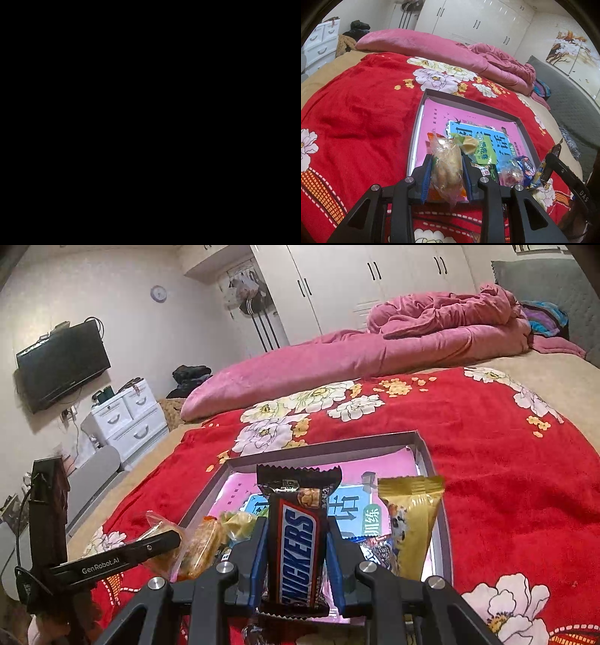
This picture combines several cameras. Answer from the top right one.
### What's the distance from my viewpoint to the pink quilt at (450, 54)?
Estimated at 503mm.

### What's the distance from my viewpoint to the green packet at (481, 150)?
Estimated at 202mm.

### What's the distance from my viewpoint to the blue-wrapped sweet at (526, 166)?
Estimated at 201mm.

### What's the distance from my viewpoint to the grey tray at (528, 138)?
Estimated at 278mm.

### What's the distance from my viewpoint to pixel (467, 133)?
Estimated at 240mm.

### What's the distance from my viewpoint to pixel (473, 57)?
Estimated at 569mm.

